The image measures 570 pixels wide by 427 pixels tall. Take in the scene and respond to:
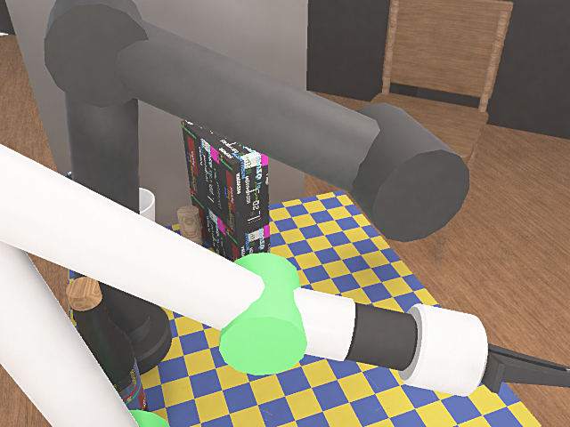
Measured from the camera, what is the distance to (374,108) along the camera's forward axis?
0.480 m

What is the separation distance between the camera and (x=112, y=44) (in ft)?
1.485

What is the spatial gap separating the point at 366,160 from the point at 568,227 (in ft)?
6.533

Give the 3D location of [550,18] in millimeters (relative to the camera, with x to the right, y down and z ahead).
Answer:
(1294, -951, 2491)

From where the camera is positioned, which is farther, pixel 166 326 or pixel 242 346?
pixel 166 326

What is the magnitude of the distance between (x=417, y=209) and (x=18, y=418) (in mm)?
1397

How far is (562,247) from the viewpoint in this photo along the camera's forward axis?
1993 millimetres

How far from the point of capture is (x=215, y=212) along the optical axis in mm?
831

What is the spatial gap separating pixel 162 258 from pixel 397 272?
586 millimetres

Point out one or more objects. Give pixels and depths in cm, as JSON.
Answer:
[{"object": "box", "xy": [228, 192], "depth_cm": 75.5}, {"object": "cylinder", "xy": [190, 223], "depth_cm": 87.2}]

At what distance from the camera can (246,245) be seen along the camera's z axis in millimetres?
804

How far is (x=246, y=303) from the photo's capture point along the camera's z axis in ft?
1.230

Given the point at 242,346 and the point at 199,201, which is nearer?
the point at 242,346

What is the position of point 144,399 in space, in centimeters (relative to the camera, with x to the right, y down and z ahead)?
(-16.5, 21.9, 60.1)

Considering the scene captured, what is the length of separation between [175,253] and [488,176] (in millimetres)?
2343

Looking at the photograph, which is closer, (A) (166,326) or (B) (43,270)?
(A) (166,326)

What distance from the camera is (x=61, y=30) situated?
1.425 ft

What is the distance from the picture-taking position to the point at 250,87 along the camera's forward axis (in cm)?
45.2
